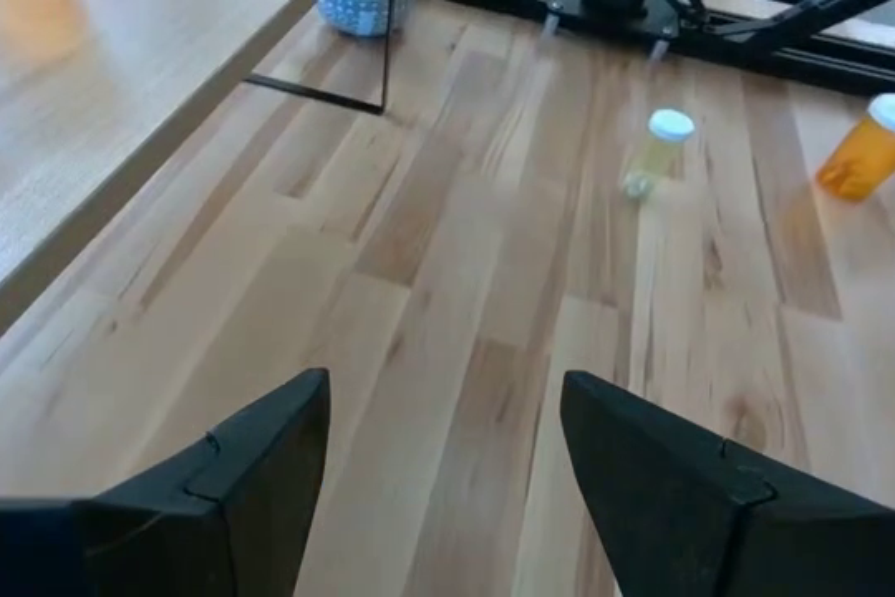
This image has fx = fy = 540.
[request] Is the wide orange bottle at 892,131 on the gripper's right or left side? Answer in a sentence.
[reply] In the photo, the wide orange bottle at 892,131 is found to the right of the gripper.
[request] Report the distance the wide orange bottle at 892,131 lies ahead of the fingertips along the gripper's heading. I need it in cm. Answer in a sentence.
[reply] To be level with the wide orange bottle at 892,131, the gripper must still advance 28.8 centimeters.
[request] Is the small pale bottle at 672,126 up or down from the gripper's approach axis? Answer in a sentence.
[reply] In the tool frame, pointing straight at the small pale bottle at 672,126 requires the gripper to move up.
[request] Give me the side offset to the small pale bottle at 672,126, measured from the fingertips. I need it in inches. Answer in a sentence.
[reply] Centering the tool tip on the small pale bottle at 672,126 calls for a sideways translation of 6.2 inches right.
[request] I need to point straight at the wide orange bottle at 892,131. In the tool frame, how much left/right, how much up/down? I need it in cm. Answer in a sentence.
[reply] Aligning the claw with the wide orange bottle at 892,131 in gripper coordinates takes 32.1 centimeters right and 4.2 centimeters up.
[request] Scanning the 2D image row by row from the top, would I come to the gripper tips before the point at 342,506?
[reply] Yes.
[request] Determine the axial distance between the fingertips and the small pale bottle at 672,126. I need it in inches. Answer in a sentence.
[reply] The approach-axis offset between the TCP and the small pale bottle at 672,126 is 10.3 inches.
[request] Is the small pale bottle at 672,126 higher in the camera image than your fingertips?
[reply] Yes.
